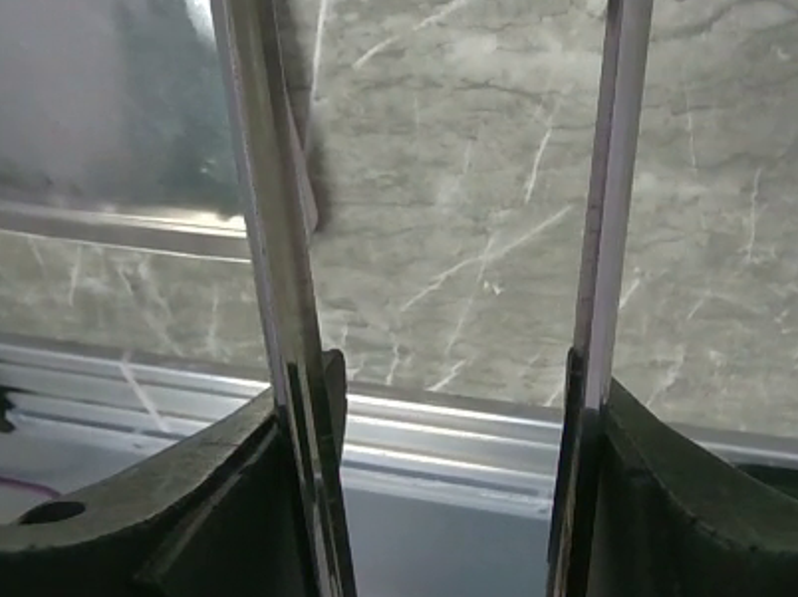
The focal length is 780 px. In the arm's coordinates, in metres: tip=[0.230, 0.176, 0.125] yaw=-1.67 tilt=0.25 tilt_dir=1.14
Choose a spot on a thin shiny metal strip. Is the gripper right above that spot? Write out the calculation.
Thin shiny metal strip: pixel (334, 592)
Going straight down, the gripper lands at: (450, 372)
Error right in the image ≈ -0.005 m
Error up in the image ≈ 0.003 m
Image right, in the arm's axes = (cos(yaw), sin(yaw)) = (cos(-1.67), sin(-1.67)) = (-0.099, -0.995)
Image up, in the arm's axes = (-sin(yaw), cos(yaw)) = (0.995, -0.099)
Move = error right × image right + error up × image up = -0.005 × (-0.099, -0.995) + 0.003 × (0.995, -0.099) = (0.003, 0.005) m
Goal = tip + move = (0.230, 0.176) + (0.003, 0.005) = (0.233, 0.181) m
Distance to move = √(0.003² + 0.005²) = 0.006 m
Lined up (within 0.02 m)? 0.006 < 0.02, so yes
